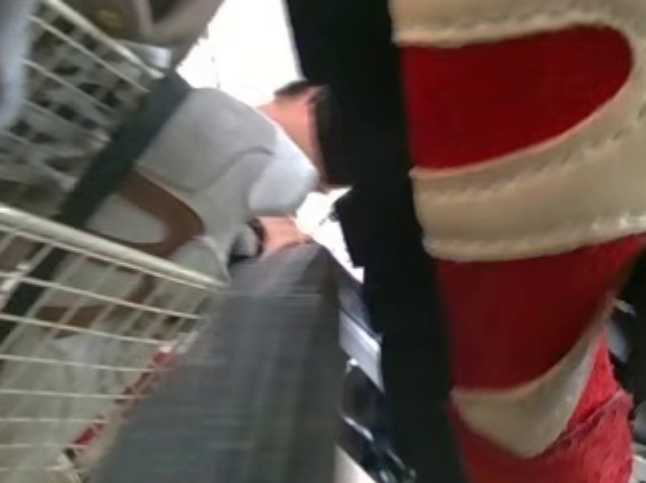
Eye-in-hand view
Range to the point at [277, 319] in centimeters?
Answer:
About 7.4 cm from the camera.
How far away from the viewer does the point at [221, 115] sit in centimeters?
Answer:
Its depth is about 31.2 cm.
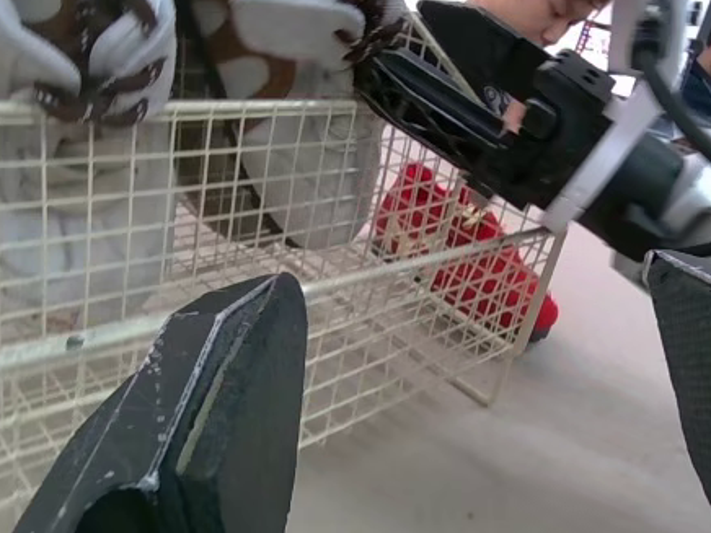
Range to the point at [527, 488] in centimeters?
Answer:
About 30.3 cm from the camera.
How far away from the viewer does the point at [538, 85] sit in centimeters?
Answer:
Its depth is about 23.6 cm.
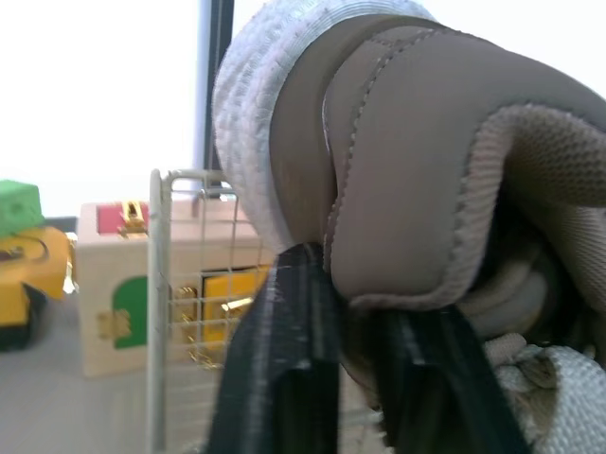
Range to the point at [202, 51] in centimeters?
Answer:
About 67.2 cm from the camera.
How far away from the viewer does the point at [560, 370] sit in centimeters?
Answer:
Its depth is about 7.3 cm.
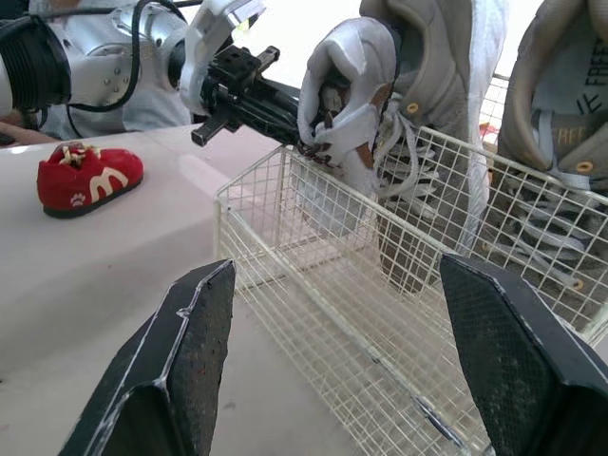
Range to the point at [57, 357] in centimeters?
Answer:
About 28.6 cm from the camera.
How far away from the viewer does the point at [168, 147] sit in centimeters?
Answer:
Its depth is about 67.4 cm.
